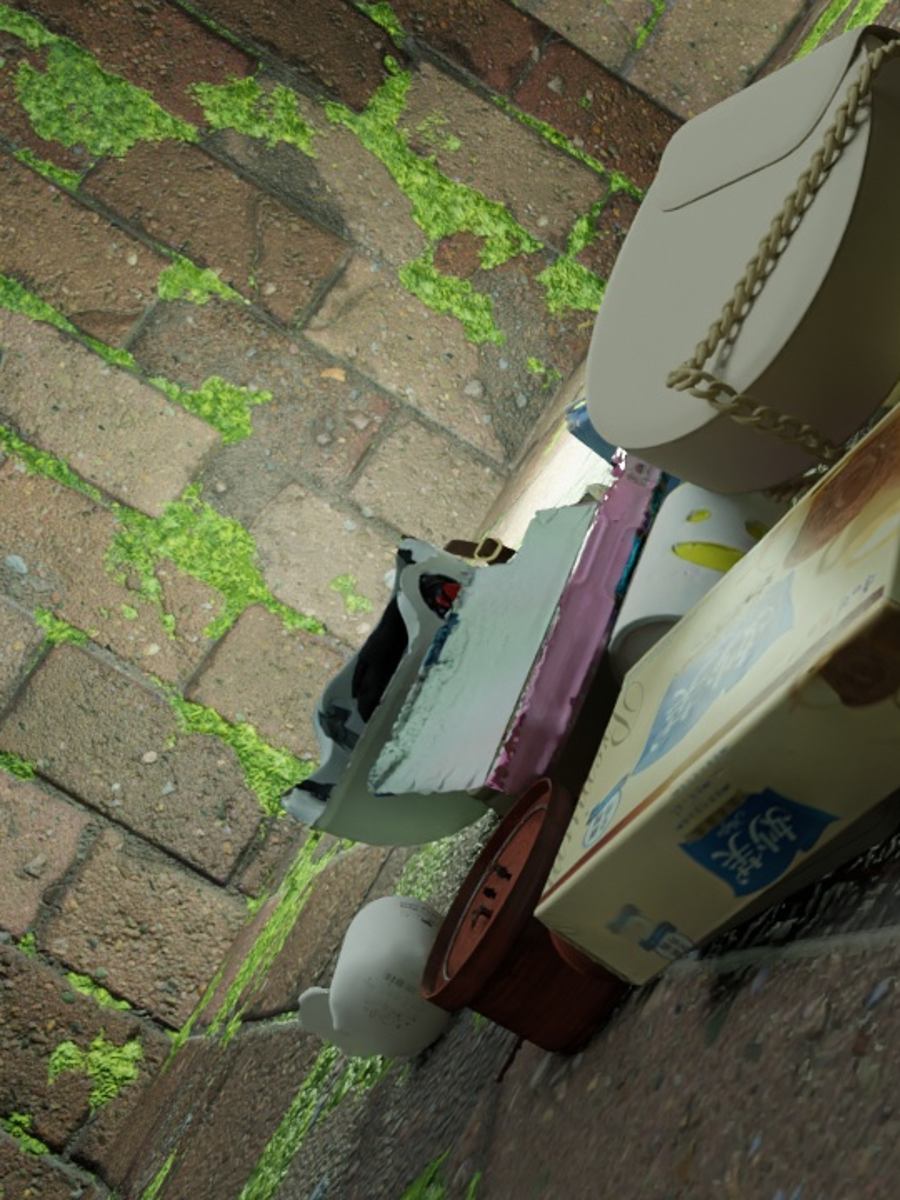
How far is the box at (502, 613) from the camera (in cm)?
84.5
